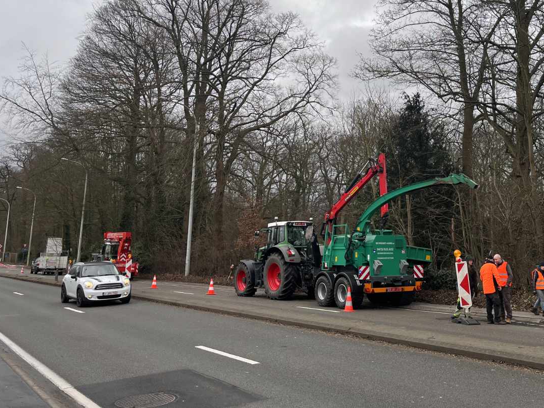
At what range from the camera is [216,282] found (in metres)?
28.6

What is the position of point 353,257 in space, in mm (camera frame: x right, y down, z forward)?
(2457, 1632, 15051)

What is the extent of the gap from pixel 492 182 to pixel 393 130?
12530mm

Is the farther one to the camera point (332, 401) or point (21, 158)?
point (21, 158)

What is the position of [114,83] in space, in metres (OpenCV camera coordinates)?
(-9.54, -7.31, 30.50)

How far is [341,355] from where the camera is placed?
820cm

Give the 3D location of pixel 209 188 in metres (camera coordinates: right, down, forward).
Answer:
(-4.39, -1.09, 34.95)

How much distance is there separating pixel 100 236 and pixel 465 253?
120ft

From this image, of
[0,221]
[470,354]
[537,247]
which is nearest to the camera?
[470,354]

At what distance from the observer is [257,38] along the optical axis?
33.2m

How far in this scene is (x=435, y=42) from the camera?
19.7m

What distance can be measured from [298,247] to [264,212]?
16.0 meters

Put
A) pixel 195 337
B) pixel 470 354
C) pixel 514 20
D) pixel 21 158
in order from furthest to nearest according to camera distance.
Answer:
pixel 21 158 > pixel 514 20 > pixel 195 337 > pixel 470 354

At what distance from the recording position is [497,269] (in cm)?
1187

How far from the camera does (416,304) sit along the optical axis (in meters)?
16.1

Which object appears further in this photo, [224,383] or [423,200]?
[423,200]

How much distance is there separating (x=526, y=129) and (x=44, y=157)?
118 ft

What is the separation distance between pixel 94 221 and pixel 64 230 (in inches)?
451

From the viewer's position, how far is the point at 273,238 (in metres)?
19.0

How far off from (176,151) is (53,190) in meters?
21.9

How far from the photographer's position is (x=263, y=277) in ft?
61.6

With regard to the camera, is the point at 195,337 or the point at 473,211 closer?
the point at 195,337

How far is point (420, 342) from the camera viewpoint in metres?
8.69
